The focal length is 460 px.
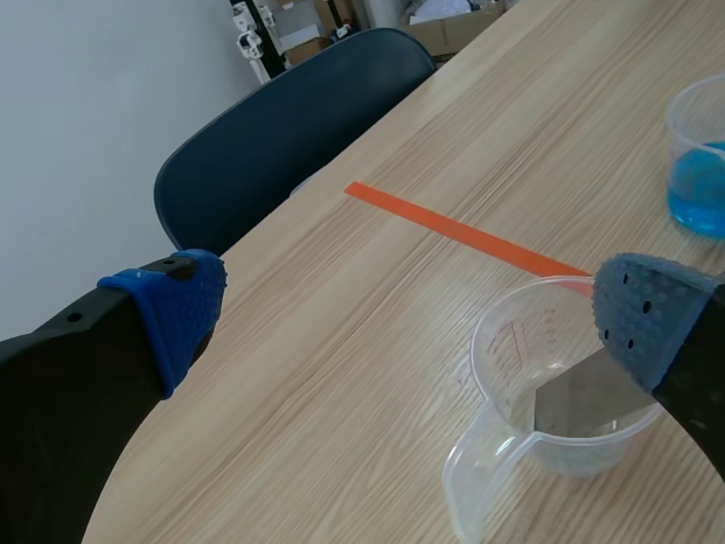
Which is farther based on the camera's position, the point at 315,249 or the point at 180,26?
the point at 180,26

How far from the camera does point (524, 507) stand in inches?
10.27

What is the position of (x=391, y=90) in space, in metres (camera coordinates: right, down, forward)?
(0.040, -0.251, 0.635)

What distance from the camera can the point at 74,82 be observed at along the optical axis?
103.7 centimetres

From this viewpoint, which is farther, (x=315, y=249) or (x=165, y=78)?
(x=165, y=78)

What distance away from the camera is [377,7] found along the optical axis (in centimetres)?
218.0

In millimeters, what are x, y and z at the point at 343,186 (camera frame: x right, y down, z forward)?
(-22, -99, 535)

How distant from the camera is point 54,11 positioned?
3.329ft

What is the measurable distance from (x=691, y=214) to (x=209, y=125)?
1.727 ft

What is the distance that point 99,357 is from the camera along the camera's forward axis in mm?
77

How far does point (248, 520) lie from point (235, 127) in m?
0.47

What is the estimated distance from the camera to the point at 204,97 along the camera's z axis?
1472 mm

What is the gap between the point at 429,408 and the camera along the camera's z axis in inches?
12.65

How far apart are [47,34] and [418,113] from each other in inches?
35.79

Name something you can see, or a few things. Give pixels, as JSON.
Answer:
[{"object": "clear cup", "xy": [520, 363]}]

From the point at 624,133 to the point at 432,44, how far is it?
191.3cm

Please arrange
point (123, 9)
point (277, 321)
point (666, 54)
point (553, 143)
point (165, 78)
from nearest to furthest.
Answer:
1. point (277, 321)
2. point (553, 143)
3. point (666, 54)
4. point (123, 9)
5. point (165, 78)

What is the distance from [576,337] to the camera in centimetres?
27.8
